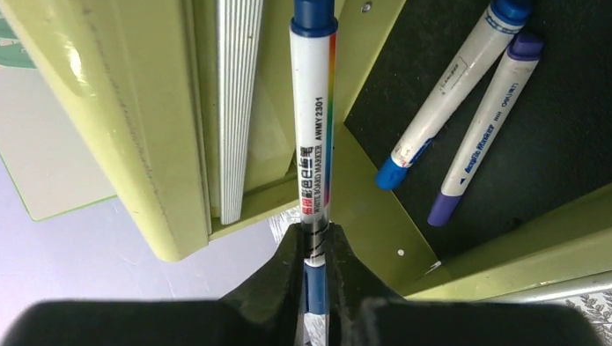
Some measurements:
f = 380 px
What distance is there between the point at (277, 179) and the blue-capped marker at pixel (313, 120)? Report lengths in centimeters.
Around 16.7 cm
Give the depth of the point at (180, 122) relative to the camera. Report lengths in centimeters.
Around 12.3 cm
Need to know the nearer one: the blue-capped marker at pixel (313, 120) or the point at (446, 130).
The blue-capped marker at pixel (313, 120)
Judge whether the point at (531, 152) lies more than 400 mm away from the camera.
No
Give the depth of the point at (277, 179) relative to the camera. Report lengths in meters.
Around 0.263 m
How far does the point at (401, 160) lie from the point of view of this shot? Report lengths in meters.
Around 0.225 m
